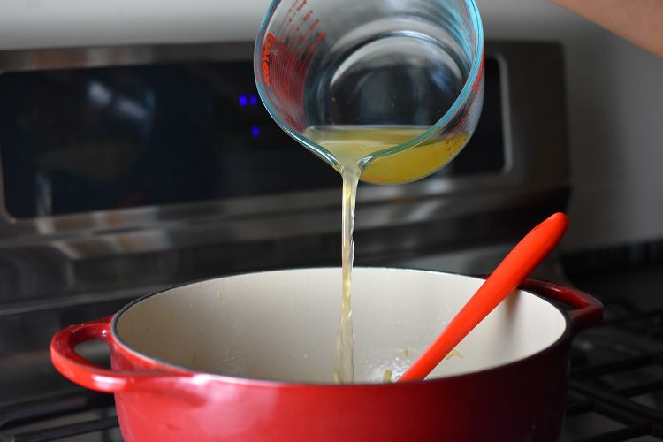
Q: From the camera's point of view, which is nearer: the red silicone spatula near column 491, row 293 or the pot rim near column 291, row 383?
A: the pot rim
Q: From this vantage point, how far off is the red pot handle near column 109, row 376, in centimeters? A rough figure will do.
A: approximately 47 centimeters
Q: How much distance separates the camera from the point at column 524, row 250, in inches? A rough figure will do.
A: approximately 23 inches
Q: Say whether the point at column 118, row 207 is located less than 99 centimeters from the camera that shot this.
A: yes
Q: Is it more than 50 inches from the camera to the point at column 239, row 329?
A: no
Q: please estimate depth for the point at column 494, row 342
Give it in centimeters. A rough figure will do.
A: approximately 63 centimeters
